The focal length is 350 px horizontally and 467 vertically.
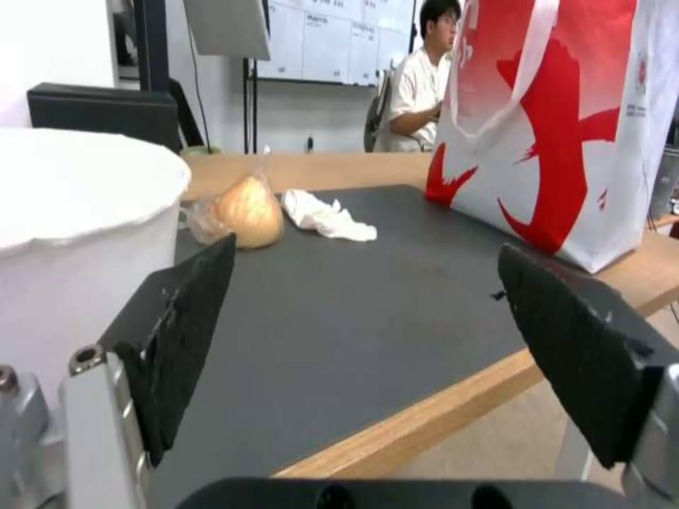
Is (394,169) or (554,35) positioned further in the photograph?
(394,169)

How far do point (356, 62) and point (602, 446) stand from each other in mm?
3328

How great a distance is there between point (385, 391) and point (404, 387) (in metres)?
0.016

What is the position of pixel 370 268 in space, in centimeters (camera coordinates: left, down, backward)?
(-3.7, 1.1, -39.6)

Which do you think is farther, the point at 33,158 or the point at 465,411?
the point at 33,158

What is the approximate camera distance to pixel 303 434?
21.5 cm

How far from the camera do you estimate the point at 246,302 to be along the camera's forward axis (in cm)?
31.8

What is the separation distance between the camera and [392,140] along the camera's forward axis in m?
2.190

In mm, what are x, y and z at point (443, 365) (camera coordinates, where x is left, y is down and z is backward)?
(-85, 68, -279)

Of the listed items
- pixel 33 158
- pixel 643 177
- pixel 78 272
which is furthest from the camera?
pixel 643 177

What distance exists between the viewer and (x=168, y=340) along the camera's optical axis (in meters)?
0.083

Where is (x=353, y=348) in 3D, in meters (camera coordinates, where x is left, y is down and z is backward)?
(-0.013, 0.058, -0.284)

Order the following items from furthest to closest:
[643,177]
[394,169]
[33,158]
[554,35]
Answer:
1. [394,169]
2. [643,177]
3. [554,35]
4. [33,158]

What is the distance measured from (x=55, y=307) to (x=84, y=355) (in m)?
0.136

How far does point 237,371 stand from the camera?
0.250 metres

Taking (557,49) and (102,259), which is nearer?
(102,259)

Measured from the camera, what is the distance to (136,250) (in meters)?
0.206

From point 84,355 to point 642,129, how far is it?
1.851 ft

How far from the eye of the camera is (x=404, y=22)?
3272 mm

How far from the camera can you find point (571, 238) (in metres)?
0.452

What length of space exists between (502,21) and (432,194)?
0.265 metres

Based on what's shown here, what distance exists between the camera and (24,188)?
29.8cm

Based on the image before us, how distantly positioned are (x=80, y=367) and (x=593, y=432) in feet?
0.391
